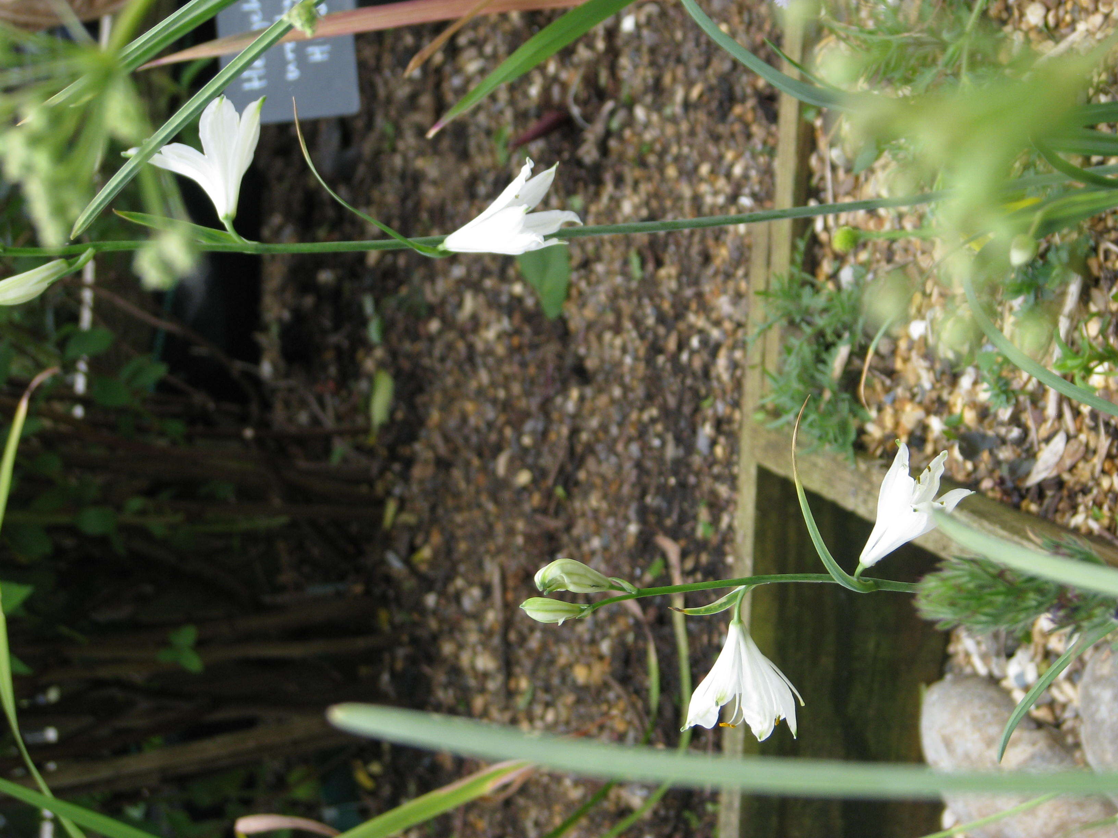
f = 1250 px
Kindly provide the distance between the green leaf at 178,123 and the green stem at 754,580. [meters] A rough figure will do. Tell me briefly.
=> ~0.23 m
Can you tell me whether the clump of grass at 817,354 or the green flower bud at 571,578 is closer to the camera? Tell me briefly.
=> The green flower bud, by the look of it.
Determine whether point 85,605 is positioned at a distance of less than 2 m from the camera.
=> Yep.
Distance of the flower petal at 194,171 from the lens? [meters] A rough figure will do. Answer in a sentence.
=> The depth is 0.45 m.
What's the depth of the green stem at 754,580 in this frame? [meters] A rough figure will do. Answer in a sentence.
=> It's about 0.40 m away.
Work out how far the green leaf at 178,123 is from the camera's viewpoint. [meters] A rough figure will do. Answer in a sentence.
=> It's 0.40 m away.
